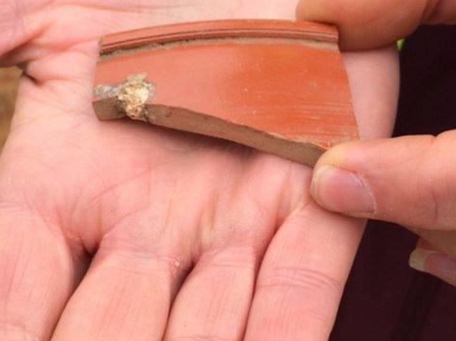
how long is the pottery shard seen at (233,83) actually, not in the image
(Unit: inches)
2.5
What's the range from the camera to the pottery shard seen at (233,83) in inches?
10.3
